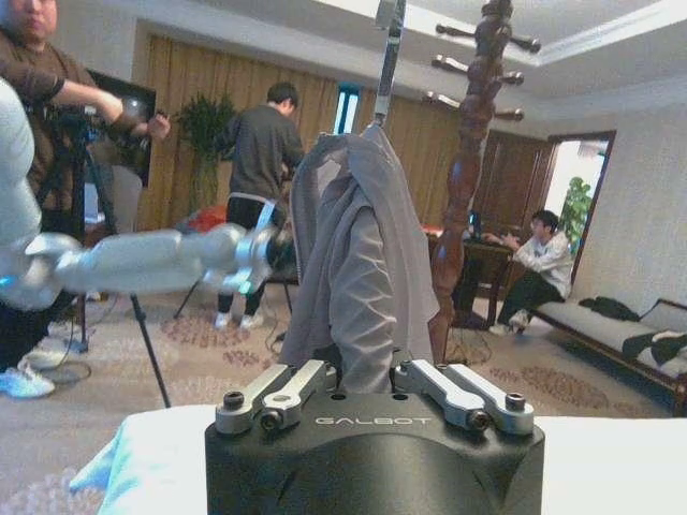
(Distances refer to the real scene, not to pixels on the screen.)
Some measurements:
[INFO] the spot at pixel (532, 292) → the spot at pixel (316, 18) length: 3.15 m
[INFO] the spot at pixel (642, 158) distance from viewpoint: 3.90 m
[INFO] distance the spot at pixel (123, 398) to the spot at pixel (417, 172): 4.46 m
[INFO] the spot at pixel (123, 398) z distance from camera: 1.89 m
[INFO] straight-line distance the spot at pixel (664, 39) to the spot at pixel (605, 133): 1.47 m
[INFO] the spot at pixel (417, 172) vs the spot at pixel (316, 18) farther: the spot at pixel (417, 172)
[INFO] the spot at pixel (532, 292) distance from lens: 3.82 m
[INFO] farther item, the spot at pixel (605, 133) vs the spot at pixel (664, 39): the spot at pixel (605, 133)
